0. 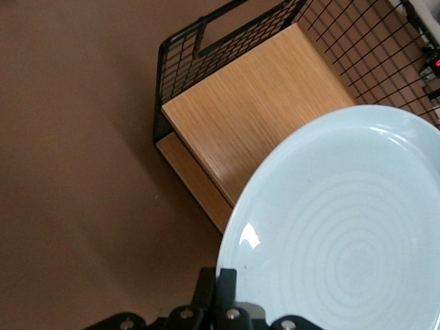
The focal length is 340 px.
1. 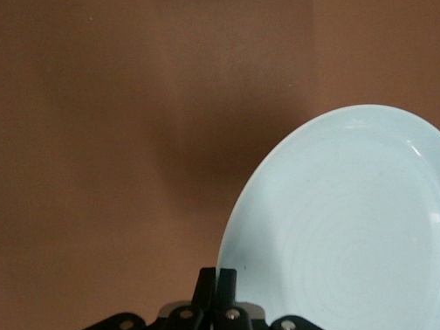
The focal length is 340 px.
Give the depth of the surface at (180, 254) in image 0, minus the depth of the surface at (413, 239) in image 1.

214 millimetres

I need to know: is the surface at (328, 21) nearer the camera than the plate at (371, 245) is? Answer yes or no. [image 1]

No

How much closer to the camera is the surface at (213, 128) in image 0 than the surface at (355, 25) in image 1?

134 millimetres

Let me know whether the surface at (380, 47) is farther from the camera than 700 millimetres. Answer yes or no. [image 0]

No

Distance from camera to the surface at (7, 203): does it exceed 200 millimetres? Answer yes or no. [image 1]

Yes

